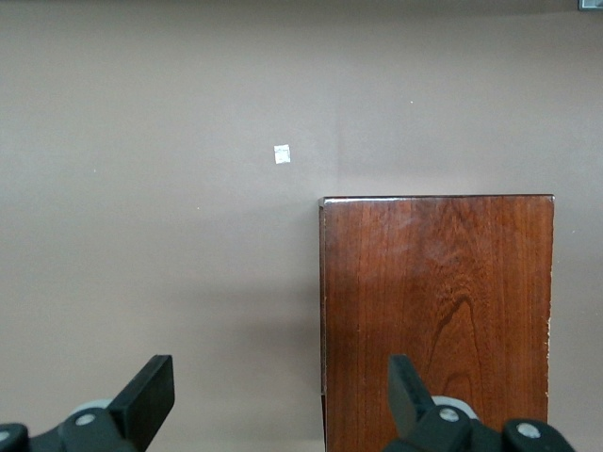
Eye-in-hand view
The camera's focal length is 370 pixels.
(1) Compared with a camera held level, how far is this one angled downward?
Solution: 87 deg.
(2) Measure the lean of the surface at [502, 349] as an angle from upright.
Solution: 90 deg.
